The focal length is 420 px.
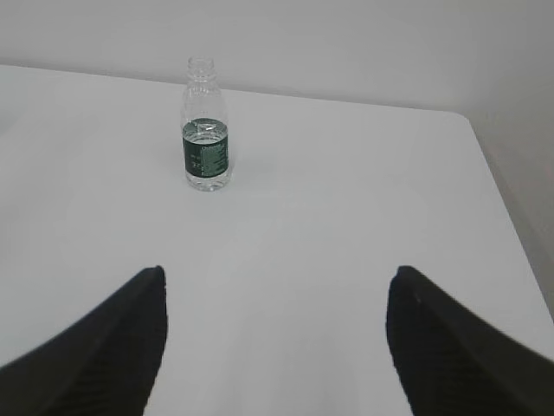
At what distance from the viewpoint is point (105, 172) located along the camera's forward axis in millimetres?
576

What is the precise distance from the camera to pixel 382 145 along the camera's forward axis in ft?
2.227

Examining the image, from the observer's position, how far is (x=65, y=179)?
55.7 centimetres

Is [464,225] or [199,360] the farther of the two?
[464,225]

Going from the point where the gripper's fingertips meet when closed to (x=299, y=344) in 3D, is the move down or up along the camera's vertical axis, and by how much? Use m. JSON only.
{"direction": "down", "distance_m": 0.119}

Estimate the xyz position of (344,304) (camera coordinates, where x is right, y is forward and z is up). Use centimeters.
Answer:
(6.9, 44.4, -11.7)

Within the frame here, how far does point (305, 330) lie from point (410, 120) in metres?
0.469

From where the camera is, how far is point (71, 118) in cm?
65.9

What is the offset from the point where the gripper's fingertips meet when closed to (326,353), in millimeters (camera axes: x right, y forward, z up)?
(46, 279, -125)

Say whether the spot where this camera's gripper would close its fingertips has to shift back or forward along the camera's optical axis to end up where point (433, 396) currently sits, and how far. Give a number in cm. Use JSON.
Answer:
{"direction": "back", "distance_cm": 2.8}

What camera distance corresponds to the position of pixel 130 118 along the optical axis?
26.51 inches

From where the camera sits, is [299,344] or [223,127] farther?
[223,127]

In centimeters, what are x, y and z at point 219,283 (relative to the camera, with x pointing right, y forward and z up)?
(-6.4, 45.3, -9.7)

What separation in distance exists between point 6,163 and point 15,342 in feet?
0.932

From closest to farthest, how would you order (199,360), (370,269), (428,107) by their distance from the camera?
1. (199,360)
2. (370,269)
3. (428,107)

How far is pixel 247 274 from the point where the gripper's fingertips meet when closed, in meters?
0.352

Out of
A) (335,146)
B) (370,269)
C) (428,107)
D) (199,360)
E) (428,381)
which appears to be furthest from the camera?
(428,107)

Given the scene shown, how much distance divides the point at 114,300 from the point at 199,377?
311 millimetres

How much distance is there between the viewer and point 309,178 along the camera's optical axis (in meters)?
0.601

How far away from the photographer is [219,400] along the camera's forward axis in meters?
0.359

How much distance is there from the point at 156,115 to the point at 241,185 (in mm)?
214

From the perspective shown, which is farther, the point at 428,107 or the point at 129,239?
the point at 428,107

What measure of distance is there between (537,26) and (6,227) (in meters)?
0.833

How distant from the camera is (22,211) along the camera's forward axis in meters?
0.509

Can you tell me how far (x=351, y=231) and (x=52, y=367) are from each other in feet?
1.558

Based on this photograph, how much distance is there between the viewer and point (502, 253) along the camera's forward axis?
20.32 inches

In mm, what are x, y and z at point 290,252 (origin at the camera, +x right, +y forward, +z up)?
(13, 493, -70)
